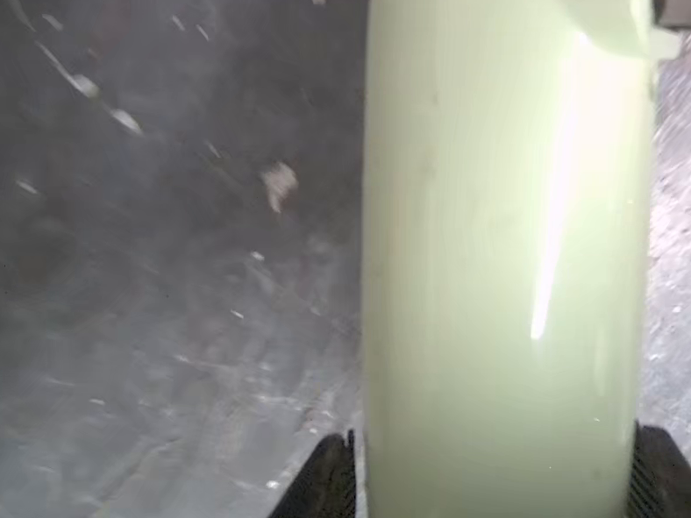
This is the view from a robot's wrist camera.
Which has the lower depth value, pixel (654, 473) or pixel (96, 315)?
Answer:
Pixel (654, 473).
Estimate how far from the lens pixel (258, 432) is. A rough figure will do.
Answer:
About 18 centimetres.
Please tell me the depth of pixel (232, 434) as seen from the camera. A rough figure will do.
Answer:
About 18 centimetres.
What is the Euclidean distance between pixel (654, 473) and pixel (96, 315)? A rough figure will do.
Answer:
About 14 centimetres.
Give the depth of pixel (319, 353) relative to the camera. A rough figure will do.
Answer:
About 17 centimetres.
